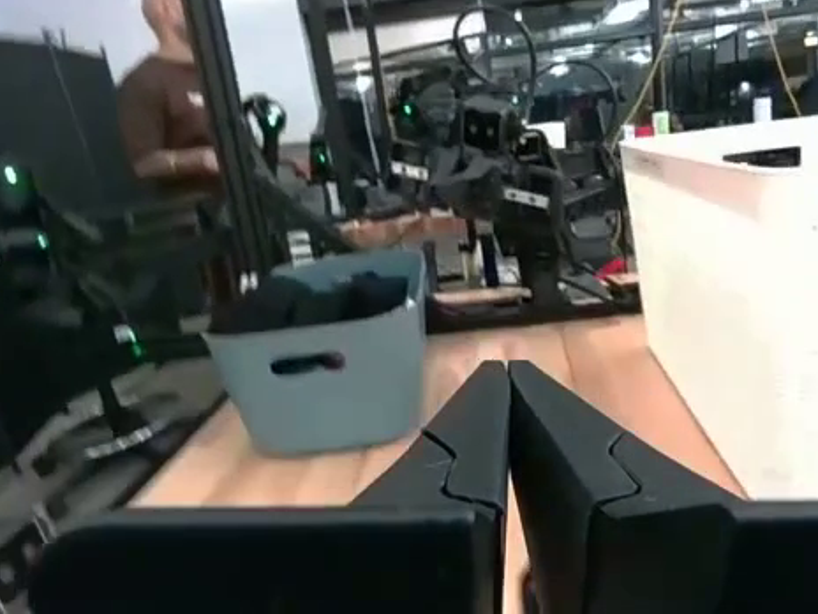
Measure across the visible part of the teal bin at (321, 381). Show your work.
Real size ≈ 16.9 cm
Edge pixels: (219, 368), (424, 341)
Apparent size = sqrt((424 - 219)^2 + (368 - 341)^2) = 207 px
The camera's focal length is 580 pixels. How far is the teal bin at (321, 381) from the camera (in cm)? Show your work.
Distance from the camera = focal length * real size / apparent size = 580 * 16.9 / 207 = 47.4 cm
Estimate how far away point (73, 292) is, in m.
0.75
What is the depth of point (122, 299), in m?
0.79
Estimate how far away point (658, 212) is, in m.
0.46
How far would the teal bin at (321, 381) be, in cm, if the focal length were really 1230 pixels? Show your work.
Distance from the camera = focal length * real size / apparent size = 1230 * 16.9 / 207 = 100.4 cm
